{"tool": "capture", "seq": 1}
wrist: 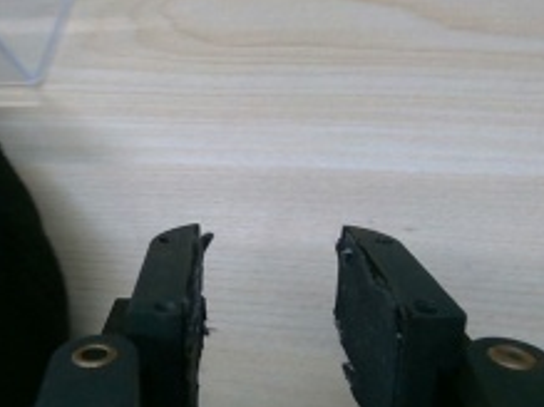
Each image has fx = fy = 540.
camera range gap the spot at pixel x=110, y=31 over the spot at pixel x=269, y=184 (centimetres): 4
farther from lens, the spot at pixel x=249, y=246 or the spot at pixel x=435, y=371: spot at pixel x=249, y=246
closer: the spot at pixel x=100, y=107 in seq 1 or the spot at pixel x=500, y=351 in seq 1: spot at pixel x=500, y=351 in seq 1
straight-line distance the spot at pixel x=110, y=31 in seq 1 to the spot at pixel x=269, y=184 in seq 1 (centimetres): 10
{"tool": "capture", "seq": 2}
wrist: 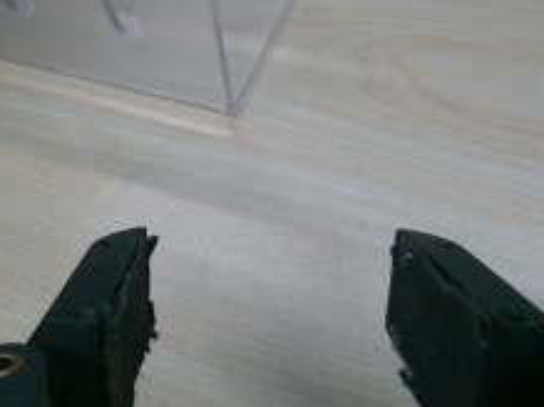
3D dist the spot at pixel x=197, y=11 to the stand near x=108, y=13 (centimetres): 3
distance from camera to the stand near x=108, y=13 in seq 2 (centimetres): 15
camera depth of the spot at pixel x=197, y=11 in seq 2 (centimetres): 14
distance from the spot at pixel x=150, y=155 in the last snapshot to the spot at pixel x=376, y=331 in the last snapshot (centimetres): 9
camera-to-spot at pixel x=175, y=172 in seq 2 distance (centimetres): 16
